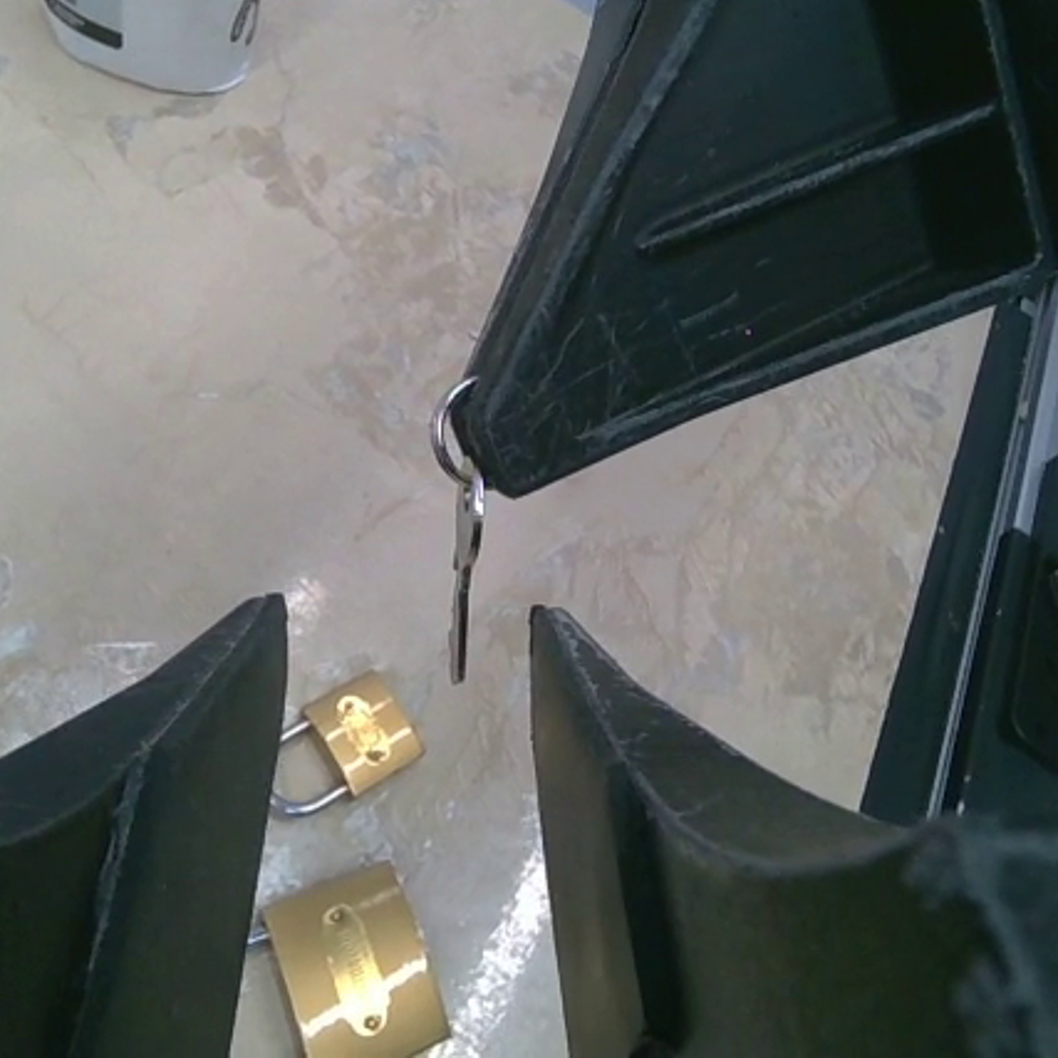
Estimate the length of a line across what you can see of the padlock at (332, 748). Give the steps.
Actual size ≈ 3.6 cm
Opposite edges: (307, 704), (359, 794)
Size in the image = √((359 − 307)² + (794 − 704)²) = 104 px
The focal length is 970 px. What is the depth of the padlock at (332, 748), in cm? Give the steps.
Depth = focal length × actual size ÷ size in the image = 970 × 3.6 ÷ 104 = 33.6 cm
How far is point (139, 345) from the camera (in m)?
0.410
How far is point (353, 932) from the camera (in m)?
0.302
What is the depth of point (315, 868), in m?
0.324
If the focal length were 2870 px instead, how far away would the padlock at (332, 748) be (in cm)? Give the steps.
Depth = focal length × actual size ÷ size in the image = 2870 × 3.6 ÷ 104 = 99.3 cm
